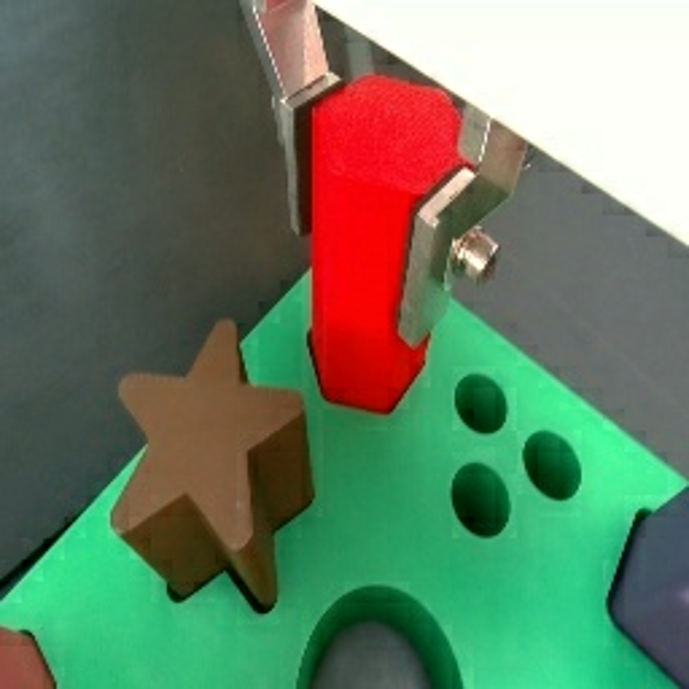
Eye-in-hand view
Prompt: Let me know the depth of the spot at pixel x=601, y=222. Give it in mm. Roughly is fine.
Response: 295

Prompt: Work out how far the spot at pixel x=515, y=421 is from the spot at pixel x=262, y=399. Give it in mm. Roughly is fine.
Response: 106

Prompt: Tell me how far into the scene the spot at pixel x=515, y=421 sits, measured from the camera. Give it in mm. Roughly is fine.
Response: 170

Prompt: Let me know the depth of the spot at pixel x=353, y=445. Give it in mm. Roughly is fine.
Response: 165

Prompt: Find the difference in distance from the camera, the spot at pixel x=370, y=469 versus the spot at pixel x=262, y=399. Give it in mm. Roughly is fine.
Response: 39

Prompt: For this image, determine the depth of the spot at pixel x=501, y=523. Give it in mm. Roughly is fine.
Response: 160

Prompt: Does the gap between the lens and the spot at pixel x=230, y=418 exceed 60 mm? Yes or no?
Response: Yes

